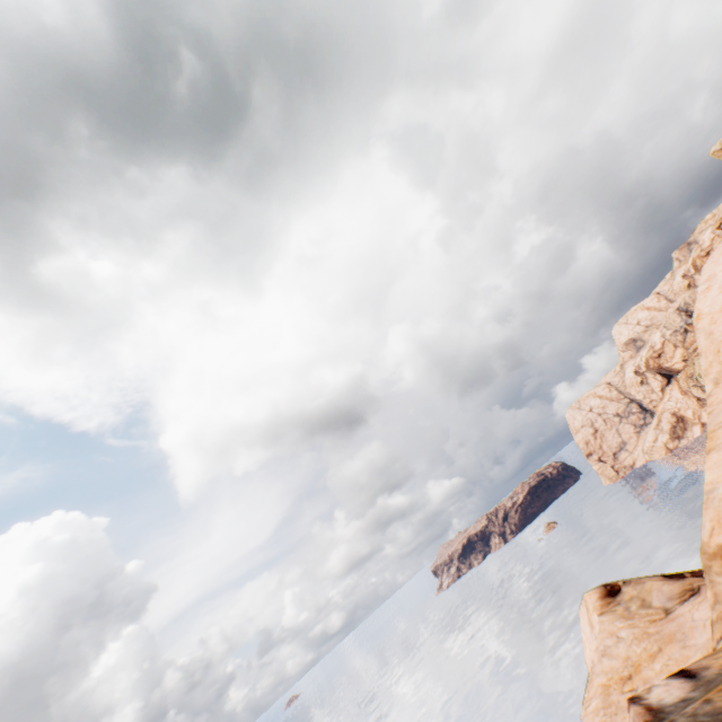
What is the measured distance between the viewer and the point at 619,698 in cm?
1277

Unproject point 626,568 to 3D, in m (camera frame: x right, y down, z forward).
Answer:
(50.69, 39.50, 68.88)

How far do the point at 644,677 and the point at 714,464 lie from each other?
28.9 feet

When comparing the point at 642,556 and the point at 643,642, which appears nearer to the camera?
the point at 643,642

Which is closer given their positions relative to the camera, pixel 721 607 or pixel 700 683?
pixel 700 683

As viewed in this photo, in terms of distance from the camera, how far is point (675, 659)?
1202 centimetres

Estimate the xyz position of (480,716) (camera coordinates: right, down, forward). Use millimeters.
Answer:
(20564, 61498, 62375)

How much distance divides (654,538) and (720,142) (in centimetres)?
7523

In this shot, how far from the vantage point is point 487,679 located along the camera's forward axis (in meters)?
71.8

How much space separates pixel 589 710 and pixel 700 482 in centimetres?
9052

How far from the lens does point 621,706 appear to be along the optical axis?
12508 mm

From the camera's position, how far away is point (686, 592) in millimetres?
14758

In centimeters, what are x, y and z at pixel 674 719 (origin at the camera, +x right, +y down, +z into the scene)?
(391, 447, 450)

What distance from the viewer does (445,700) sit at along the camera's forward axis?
257 feet

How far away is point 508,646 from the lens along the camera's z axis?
77.6 meters

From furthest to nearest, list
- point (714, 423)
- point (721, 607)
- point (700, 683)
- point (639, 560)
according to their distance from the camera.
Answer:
point (639, 560) > point (714, 423) > point (721, 607) > point (700, 683)

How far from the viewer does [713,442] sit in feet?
32.2

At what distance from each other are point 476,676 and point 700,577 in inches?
3262

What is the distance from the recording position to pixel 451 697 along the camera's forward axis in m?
76.9

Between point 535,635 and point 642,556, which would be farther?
point 535,635

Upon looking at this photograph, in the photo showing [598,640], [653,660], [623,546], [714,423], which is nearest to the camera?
[714,423]

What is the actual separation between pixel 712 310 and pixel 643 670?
1265 cm

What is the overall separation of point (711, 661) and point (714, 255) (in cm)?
1223
